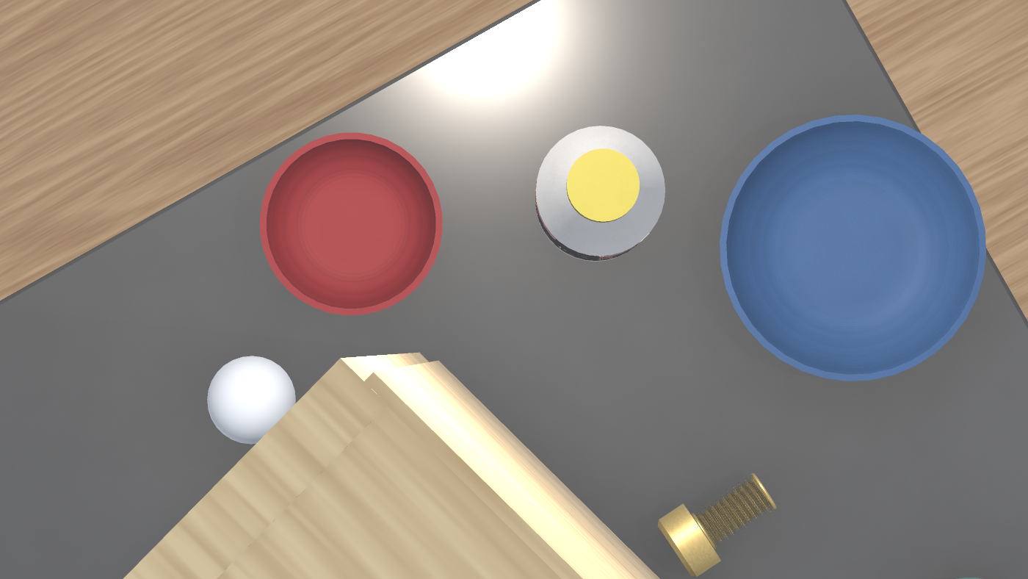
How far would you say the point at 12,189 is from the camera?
2.366 m

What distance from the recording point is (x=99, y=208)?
2.365 meters

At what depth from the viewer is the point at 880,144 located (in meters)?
1.550

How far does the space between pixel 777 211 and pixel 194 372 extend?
27.6 centimetres

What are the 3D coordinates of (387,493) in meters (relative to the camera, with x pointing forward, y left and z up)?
(0.903, 0.033, -0.054)

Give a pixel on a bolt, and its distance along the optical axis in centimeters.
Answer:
(712, 524), 154.0 centimeters

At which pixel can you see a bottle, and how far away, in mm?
[599,193], 1404 mm

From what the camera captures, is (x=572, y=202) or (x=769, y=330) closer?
(x=572, y=202)

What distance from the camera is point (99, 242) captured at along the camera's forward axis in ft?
7.758

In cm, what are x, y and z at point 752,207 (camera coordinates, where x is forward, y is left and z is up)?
(155.0, -10.8, 3.7)

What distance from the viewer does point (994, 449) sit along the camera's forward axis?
1.563 metres

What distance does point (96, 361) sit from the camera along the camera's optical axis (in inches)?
61.61

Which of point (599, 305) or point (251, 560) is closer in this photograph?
point (251, 560)

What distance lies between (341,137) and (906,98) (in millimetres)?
895

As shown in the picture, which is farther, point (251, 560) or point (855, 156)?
point (855, 156)

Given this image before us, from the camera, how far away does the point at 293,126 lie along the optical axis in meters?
2.365

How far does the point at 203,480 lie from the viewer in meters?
1.564

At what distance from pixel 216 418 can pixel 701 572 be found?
229mm

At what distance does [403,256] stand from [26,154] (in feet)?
2.821
